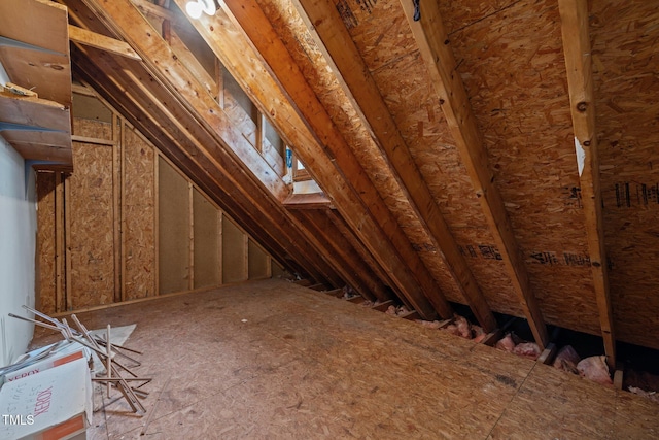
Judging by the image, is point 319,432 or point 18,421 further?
point 319,432

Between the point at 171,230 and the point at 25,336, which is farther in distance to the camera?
the point at 171,230

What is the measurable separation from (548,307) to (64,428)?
3.02 metres

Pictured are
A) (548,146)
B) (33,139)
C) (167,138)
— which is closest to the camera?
(548,146)

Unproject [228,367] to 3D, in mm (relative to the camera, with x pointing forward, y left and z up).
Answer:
(2195, 766, -1112)

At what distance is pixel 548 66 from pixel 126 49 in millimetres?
2558

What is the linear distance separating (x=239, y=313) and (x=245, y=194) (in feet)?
4.56

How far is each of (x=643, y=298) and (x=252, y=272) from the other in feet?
15.2

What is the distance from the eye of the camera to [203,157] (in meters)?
3.39

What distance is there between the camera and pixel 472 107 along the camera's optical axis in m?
1.46

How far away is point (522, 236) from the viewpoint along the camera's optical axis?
76.8 inches

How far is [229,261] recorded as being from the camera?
476cm

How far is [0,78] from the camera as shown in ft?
4.63

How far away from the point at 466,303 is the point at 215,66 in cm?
345

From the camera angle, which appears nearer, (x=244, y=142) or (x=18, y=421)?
(x=18, y=421)

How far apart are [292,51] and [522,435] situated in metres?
2.40

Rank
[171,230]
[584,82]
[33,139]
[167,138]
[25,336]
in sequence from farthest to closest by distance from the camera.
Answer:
[171,230] > [167,138] > [25,336] > [33,139] > [584,82]

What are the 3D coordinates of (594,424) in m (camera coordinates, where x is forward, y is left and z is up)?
(1.56, -1.42, -1.09)

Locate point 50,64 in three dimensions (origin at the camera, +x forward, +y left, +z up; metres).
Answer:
(1.38, 1.33, 0.74)

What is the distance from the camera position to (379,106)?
5.27 feet

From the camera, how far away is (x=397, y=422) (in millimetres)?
1580

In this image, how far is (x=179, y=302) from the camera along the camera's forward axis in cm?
385

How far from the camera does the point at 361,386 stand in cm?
192
